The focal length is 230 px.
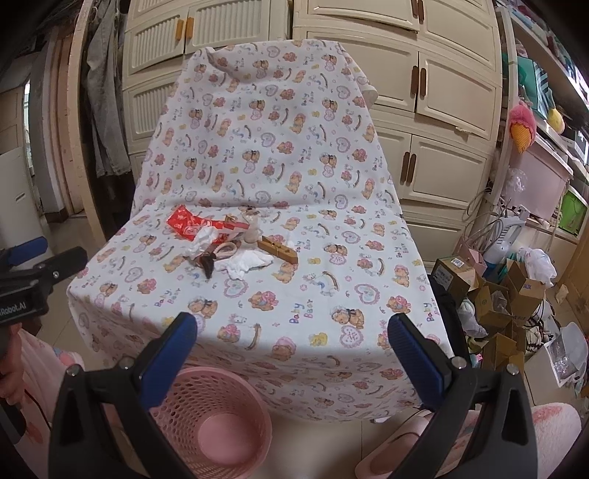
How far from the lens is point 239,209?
17.79 inches

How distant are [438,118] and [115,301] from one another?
0.877 m

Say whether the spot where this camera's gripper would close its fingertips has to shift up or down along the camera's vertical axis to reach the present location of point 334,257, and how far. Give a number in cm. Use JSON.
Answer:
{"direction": "up", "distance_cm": 2.4}

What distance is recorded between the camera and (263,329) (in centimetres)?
22.2

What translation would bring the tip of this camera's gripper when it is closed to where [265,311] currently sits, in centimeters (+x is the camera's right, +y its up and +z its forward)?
(-3.1, -3.3, 11.4)

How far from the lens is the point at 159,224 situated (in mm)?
399

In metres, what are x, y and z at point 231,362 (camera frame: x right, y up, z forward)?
(-0.084, -0.156, 0.275)

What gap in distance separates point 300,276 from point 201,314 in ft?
0.441

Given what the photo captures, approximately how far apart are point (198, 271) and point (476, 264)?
2.663ft

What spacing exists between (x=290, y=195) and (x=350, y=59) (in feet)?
1.264

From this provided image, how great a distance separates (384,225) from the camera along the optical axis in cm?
41.8

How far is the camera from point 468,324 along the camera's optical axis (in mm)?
503

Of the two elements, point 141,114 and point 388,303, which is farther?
point 141,114

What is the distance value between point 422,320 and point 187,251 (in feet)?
1.027

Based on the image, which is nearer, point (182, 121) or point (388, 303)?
point (388, 303)

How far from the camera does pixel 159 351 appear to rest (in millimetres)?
69

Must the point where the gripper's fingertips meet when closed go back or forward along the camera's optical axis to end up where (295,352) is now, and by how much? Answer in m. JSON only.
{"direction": "forward", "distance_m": 0.082}

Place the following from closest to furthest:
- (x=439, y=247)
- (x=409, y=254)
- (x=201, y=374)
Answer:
1. (x=409, y=254)
2. (x=201, y=374)
3. (x=439, y=247)

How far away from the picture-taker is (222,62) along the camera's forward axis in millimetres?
389

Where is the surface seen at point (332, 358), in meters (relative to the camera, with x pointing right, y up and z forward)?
(0.042, -0.118, 0.219)

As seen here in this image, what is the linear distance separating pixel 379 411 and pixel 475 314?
18.84 inches

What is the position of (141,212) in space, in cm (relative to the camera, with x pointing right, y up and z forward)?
(-35.0, 8.4, 43.3)

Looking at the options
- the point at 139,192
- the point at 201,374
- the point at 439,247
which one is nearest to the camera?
the point at 201,374

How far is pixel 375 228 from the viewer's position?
0.408 metres

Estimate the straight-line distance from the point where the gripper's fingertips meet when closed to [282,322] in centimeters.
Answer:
11.1

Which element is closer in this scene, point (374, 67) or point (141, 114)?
point (374, 67)

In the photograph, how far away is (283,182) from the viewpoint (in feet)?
1.471
